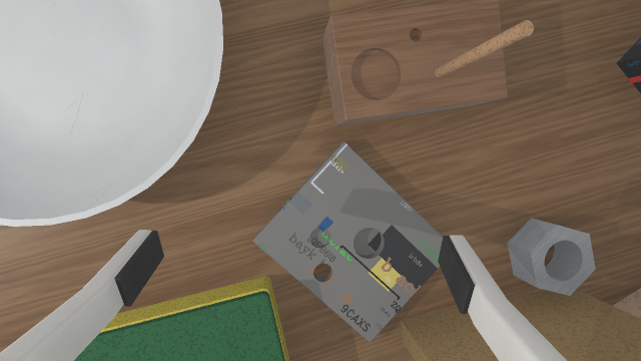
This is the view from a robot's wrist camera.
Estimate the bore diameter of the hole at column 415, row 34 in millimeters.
6
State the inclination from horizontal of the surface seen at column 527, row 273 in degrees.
90
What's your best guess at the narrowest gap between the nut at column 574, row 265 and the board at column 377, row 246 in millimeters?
39
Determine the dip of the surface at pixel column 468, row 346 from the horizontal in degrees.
90
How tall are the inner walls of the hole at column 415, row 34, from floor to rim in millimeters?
3
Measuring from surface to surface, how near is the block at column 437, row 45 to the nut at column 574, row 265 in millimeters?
82
